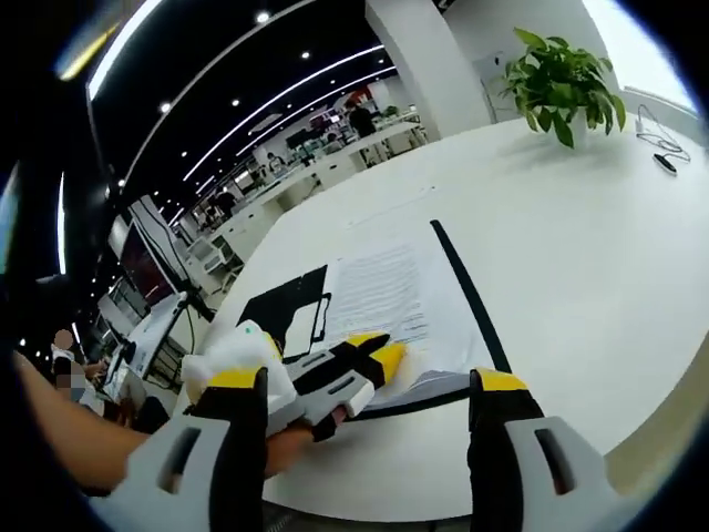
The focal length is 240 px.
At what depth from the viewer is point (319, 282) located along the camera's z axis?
1.476 feet

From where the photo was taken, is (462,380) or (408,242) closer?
(462,380)

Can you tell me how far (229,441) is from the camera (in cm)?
6.8

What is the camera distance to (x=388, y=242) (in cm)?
42.3

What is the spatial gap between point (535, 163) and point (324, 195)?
2.888ft

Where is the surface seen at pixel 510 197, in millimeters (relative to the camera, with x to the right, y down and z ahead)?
(276, -140, 364)

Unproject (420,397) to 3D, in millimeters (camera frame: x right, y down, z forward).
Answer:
(53, 117, 191)

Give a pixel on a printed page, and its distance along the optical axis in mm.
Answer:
(388, 288), 325 mm

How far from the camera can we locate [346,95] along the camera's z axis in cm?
522.3

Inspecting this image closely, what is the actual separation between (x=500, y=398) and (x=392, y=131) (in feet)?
9.192

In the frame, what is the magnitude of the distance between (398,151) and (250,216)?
332.4 centimetres

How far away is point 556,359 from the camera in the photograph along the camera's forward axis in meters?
0.148

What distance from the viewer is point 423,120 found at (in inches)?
98.23

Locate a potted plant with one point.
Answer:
(554, 72)

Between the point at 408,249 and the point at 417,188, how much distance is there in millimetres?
291

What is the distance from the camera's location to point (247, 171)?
17.040 ft

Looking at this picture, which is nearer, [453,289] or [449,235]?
[453,289]

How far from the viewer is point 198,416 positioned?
0.077m

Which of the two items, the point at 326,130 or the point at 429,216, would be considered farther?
the point at 326,130
